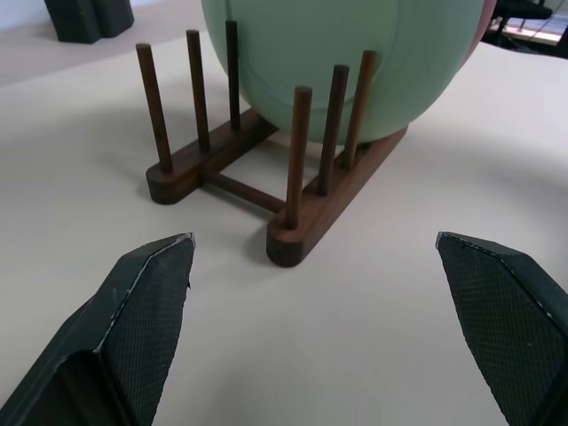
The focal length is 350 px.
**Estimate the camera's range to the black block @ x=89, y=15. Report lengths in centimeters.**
47.0 cm

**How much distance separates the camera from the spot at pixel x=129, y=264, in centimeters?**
7.4 cm

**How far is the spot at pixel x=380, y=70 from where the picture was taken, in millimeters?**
206 mm

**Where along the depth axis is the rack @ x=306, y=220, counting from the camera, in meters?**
0.201 m

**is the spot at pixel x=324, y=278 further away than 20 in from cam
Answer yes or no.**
no

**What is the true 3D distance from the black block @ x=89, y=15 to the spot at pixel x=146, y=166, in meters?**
0.346 m

